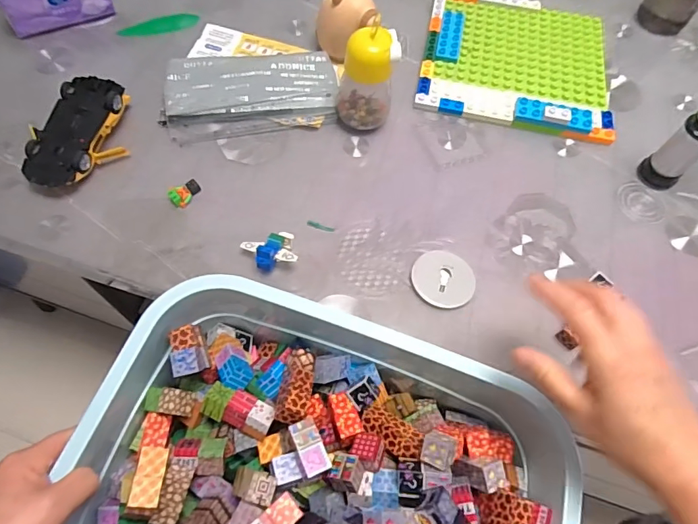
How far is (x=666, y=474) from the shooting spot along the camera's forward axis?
29.5 centimetres

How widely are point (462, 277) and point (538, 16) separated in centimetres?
46.2

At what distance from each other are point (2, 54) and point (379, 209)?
558 mm

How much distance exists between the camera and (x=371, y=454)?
0.373 metres

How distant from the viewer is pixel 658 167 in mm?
557

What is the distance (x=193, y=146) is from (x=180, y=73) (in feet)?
0.315

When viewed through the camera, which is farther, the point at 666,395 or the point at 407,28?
the point at 407,28

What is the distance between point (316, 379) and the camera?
1.335 ft

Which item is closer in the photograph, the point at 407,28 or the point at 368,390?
the point at 368,390

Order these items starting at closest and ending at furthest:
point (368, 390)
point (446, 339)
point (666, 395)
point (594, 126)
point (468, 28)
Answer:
1. point (666, 395)
2. point (368, 390)
3. point (446, 339)
4. point (594, 126)
5. point (468, 28)

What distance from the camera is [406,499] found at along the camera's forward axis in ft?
1.216

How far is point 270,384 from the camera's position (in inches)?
15.61

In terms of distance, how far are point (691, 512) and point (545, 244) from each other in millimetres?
291

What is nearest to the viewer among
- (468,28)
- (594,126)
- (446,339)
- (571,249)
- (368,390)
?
(368,390)

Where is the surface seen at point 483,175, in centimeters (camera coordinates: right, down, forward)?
(16.1, -10.4, 55.8)

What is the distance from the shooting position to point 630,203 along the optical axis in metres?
0.559

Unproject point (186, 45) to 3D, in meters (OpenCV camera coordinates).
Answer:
(-0.223, -0.297, 0.613)

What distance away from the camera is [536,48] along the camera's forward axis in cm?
66.9

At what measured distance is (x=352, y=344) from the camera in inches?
17.77

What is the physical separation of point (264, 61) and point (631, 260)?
0.489 meters

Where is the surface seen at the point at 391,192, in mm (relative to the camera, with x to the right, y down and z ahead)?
(49, -83, 542)

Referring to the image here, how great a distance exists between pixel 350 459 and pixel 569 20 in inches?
27.17

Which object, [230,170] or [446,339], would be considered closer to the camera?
[446,339]
